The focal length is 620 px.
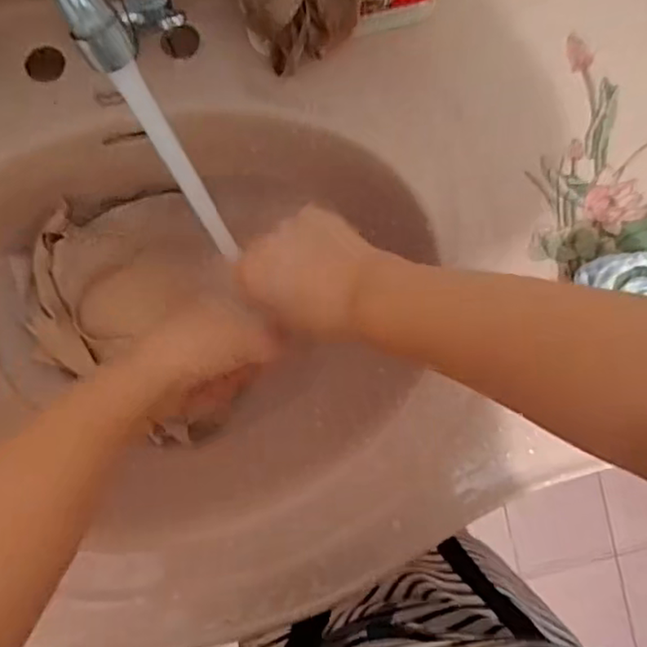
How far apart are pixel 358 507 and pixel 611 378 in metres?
0.202

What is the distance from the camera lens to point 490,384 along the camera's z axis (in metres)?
0.342

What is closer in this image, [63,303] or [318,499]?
[318,499]

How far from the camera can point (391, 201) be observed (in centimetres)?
45.6

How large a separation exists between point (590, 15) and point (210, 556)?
1.526 feet

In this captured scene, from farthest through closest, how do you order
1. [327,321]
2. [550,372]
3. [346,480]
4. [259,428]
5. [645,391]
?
[259,428] > [346,480] > [327,321] > [550,372] > [645,391]

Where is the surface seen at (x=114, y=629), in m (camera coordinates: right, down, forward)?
(-0.141, 0.206, 0.422)

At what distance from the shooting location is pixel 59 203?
46.9 cm

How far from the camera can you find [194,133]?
44.9 cm

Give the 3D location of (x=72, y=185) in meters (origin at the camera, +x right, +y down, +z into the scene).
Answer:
(-0.195, -0.107, 0.465)

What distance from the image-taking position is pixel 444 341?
35.4 cm

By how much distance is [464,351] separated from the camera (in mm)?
347

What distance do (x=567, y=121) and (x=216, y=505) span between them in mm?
370

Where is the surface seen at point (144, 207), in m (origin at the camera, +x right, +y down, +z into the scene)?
(-0.148, -0.096, 0.501)

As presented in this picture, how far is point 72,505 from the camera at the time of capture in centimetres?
31.4

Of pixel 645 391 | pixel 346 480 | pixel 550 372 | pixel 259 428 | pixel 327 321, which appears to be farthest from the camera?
pixel 259 428

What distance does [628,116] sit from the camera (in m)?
0.438

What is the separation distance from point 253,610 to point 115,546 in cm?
10.5

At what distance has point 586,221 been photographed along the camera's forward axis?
17.19 inches

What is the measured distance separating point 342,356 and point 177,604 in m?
0.212

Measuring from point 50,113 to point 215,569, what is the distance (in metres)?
0.344

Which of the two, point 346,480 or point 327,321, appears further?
point 346,480

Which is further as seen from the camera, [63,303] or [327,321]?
[63,303]
